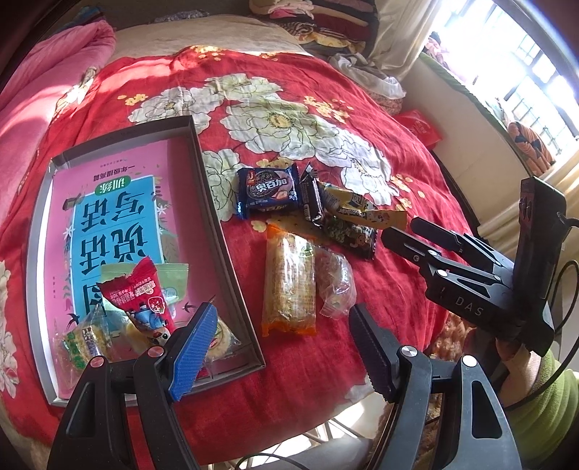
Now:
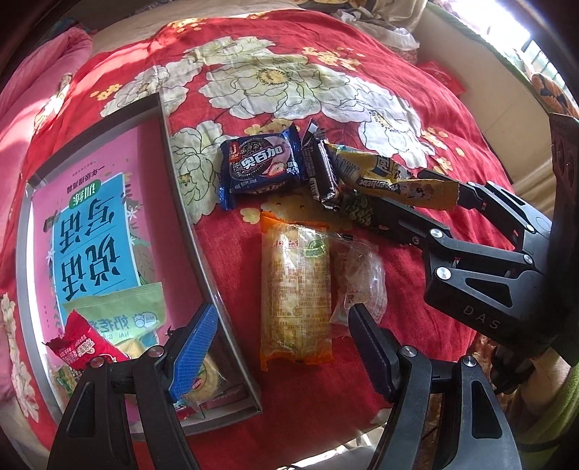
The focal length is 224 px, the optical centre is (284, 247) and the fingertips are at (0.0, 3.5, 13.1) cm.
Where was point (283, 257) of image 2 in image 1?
[284, 254]
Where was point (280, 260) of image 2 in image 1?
[282, 255]
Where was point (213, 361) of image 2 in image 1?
[227, 325]
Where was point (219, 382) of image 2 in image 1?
[231, 342]
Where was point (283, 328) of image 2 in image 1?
[282, 302]
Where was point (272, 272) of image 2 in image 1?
[276, 263]
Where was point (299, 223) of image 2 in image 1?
[295, 234]
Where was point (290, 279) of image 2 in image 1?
[288, 269]
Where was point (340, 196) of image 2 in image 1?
[324, 219]
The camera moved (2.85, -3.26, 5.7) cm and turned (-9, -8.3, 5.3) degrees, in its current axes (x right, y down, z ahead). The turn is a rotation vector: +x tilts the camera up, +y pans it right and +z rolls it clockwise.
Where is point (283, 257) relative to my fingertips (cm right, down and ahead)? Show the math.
Same point in image 1: (284, 254)
Lens distortion: small
Without the rotation = (284, 254) rotated by (9, 8.3, -5.3) degrees = (316, 217)
Disparity in y = 217 - 257 = -40 px
Pixels from centre = 217 - 247 = -30 px
Depth = (focal length · move down - pixels from centre · move ahead) / disparity = (224 · (-3.26) - (-30) · 5.7) / (-40) = (-730.24 - (-171)) / (-40) = -559.24 / (-40) = 14.0 cm
Right of the camera = (x - centre x) · depth / focal length = (283 - 284) · 14.0 / 224 = -0.1 cm
Down from the camera = (y - centre y) · depth / focal length = (257 - 247) · 14.0 / 224 = 0.6 cm
Offset = (right, down, depth) - fingertips = (-0.1, 0.6, 14.0) - (0.0, 3.5, 13.1) = (-0.1, -2.9, 0.9) cm
Between the fingers? no
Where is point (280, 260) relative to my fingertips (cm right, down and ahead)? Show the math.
Same point in image 1: (282, 255)
Lens distortion: small
Without the rotation = (282, 255) rotated by (9, 8.3, -5.3) degrees = (314, 218)
Disparity in y = 218 - 260 = -42 px
Pixels from centre = 218 - 247 = -29 px
Depth = (focal length · move down - pixels from centre · move ahead) / disparity = (224 · (-3.26) - (-29) · 5.7) / (-42) = (-730.24 - (-165.3)) / (-42) = -564.94 / (-42) = 13.5 cm
Right of the camera = (x - centre x) · depth / focal length = (280 - 284) · 13.5 / 224 = -0.2 cm
Down from the camera = (y - centre y) · depth / focal length = (260 - 247) · 13.5 / 224 = 0.8 cm
Offset = (right, down, depth) - fingertips = (-0.2, 0.8, 13.5) - (0.0, 3.5, 13.1) = (-0.2, -2.7, 0.4) cm
Between the fingers? no
